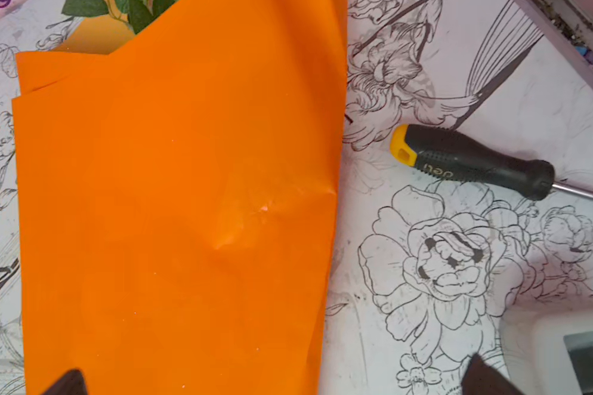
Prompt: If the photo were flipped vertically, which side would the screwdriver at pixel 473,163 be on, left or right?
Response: right

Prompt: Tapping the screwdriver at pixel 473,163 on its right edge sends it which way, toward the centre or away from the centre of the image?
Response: toward the centre

